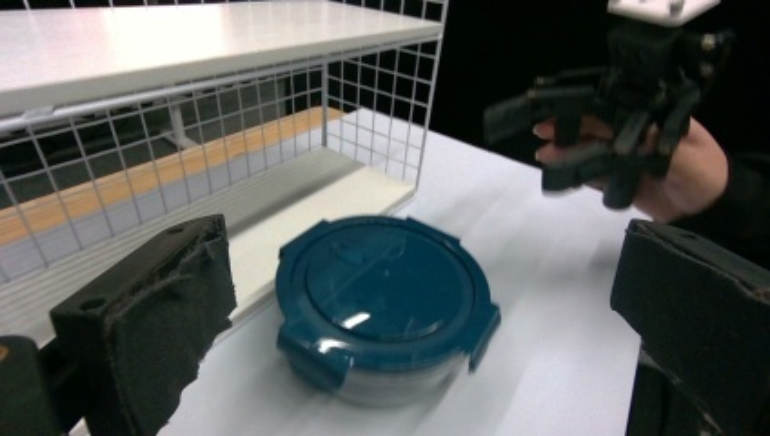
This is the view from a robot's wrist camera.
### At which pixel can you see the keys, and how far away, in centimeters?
I don't see the keys anywhere in the frame.

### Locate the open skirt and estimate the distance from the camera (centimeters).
I don't see any open skirt in this image.

